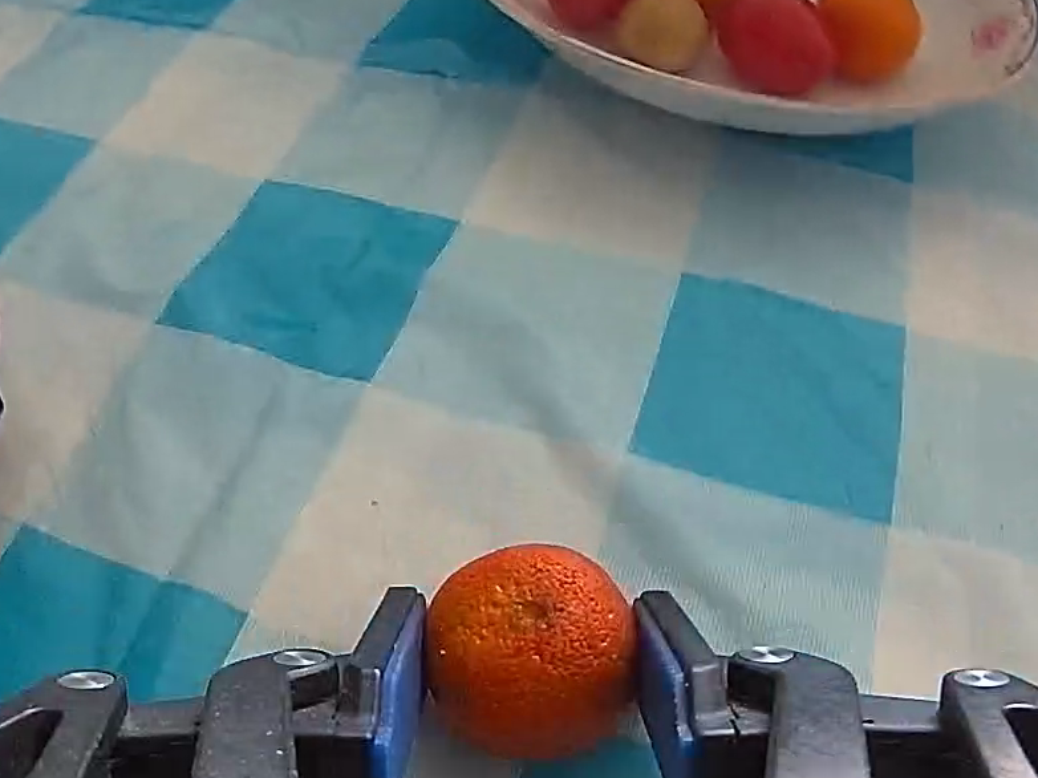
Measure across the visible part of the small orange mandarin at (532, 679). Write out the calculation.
Real size ≈ 3.0 cm
Endpoints: (532, 543), (532, 761)
Size in pixels = 761 - 543 = 218 px
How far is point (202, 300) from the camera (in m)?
0.216
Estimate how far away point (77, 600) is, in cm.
16.6
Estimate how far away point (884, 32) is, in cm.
25.0
